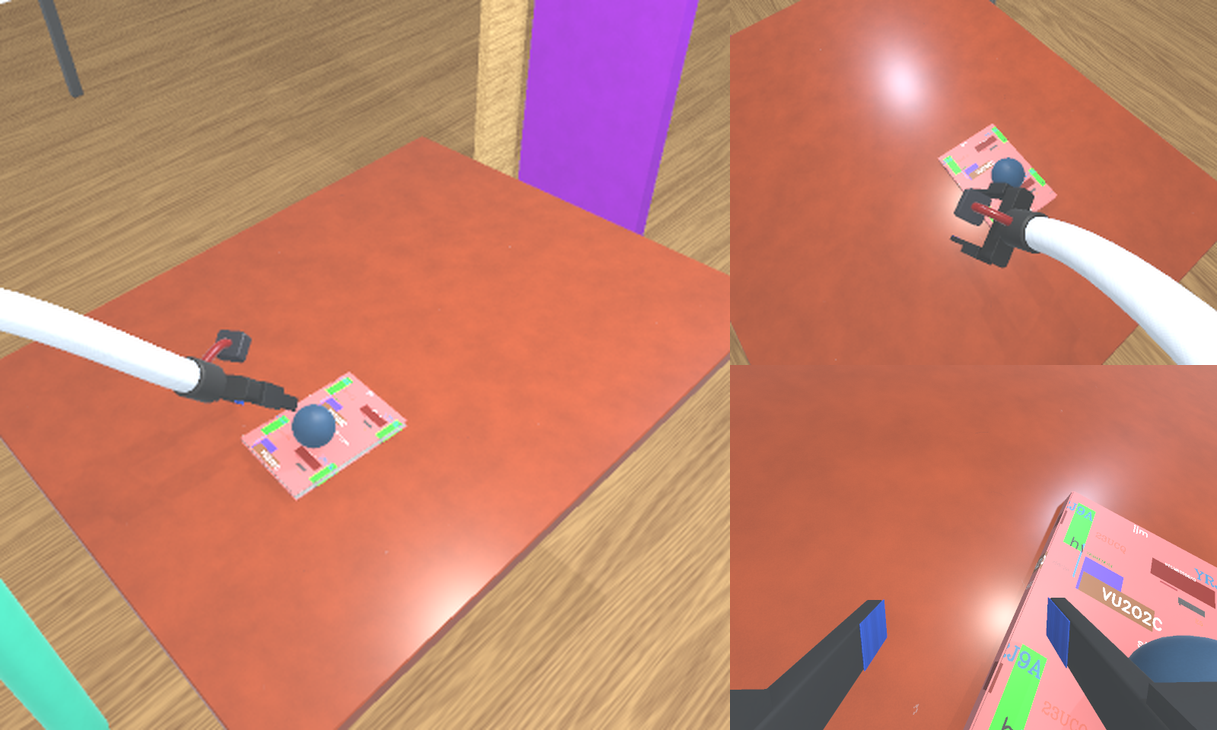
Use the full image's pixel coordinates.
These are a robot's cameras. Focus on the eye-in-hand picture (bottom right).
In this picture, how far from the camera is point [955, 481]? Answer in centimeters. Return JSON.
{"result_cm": 19.7}
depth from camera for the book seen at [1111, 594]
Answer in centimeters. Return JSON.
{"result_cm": 15.9}
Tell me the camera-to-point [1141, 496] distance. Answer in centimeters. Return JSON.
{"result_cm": 23.2}
